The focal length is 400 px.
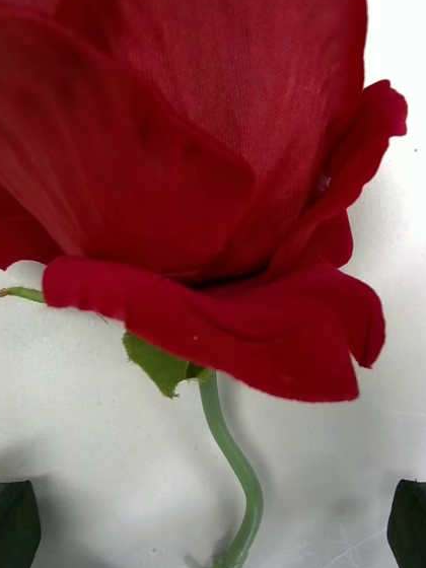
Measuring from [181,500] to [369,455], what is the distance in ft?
0.181

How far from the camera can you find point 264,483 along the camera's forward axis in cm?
10.9

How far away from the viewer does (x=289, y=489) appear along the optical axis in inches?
4.33

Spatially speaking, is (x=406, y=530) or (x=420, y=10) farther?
(x=420, y=10)

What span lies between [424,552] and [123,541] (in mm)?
76

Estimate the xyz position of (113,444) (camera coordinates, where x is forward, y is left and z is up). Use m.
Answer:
(0.106, 0.027, -0.044)

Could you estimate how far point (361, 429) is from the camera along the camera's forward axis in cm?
11.2

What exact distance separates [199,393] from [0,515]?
2.08 inches

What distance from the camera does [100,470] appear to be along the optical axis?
0.347ft

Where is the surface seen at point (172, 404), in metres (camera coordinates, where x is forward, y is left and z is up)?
(0.108, 0.011, -0.033)

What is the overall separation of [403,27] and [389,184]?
0.148ft

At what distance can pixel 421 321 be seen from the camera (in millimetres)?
114

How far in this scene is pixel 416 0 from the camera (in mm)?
115

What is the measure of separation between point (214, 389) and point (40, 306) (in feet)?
0.170

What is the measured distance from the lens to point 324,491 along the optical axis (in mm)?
111

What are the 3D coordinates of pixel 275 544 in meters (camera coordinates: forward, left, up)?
(0.109, -0.018, -0.074)

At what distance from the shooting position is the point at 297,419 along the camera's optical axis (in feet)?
0.362

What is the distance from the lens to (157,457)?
107 mm
